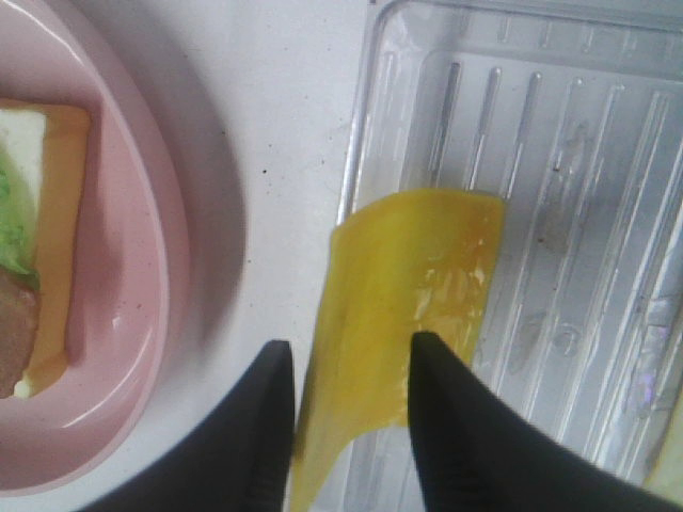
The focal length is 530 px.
**Question:** Which is the more faraway one, the spot at pixel (541, 452) or the spot at pixel (42, 210)?
**Answer:** the spot at pixel (42, 210)

**Question:** is the camera less than 7.1cm away from the spot at pixel (380, 116)
Write 1 for yes and 0 for no.
**Answer:** 0

**Question:** please estimate depth for the spot at pixel (177, 98)
**Answer:** about 18.5cm

**Question:** Work out how far the spot at pixel (93, 307) is from the camera's viewpoint.
**Answer:** about 20.9cm

